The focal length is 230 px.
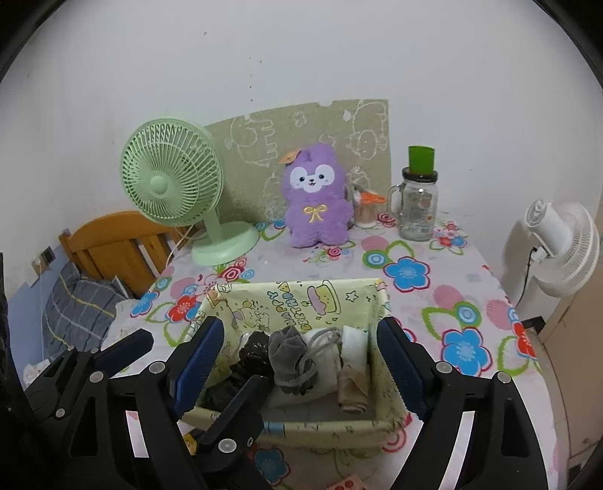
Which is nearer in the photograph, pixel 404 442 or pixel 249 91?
pixel 404 442

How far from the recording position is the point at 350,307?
0.808 ft

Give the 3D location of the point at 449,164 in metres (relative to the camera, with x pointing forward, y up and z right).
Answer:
(0.452, 0.232, 0.369)

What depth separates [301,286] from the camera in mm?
243

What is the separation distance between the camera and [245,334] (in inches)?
11.71

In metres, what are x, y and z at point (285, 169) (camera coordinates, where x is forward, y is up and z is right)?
(0.472, 0.191, -0.030)

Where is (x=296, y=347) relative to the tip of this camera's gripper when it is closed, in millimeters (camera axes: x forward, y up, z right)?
(46, -34, -4)

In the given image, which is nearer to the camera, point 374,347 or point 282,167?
point 374,347

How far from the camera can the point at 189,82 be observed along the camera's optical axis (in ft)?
1.31

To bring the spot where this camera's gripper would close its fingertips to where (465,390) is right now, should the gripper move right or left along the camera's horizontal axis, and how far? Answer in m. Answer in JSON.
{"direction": "right", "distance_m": 0.057}

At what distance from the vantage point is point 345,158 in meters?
0.49

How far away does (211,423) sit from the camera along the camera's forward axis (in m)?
0.13

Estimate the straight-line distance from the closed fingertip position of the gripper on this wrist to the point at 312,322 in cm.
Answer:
14.2

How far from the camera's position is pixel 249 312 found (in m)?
0.27

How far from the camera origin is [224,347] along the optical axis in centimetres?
25.4

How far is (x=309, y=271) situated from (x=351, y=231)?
151 millimetres

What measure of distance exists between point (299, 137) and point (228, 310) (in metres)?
0.40

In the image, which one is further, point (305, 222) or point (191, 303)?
point (305, 222)

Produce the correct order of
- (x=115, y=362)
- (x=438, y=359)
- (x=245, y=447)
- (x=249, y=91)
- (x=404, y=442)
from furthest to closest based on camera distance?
(x=249, y=91) > (x=438, y=359) > (x=404, y=442) > (x=115, y=362) > (x=245, y=447)

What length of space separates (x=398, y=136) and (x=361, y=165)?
115 mm

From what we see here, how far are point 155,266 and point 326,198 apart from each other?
0.67 metres

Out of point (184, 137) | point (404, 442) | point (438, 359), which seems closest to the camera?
point (404, 442)

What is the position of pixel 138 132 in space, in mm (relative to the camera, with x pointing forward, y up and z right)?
(278, 212, -273)

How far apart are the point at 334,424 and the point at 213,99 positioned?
2.034ft

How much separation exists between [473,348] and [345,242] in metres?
0.32

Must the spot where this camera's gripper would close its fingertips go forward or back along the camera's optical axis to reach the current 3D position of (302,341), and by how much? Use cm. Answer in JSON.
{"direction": "forward", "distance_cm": 5.5}

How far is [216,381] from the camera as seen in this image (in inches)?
8.68
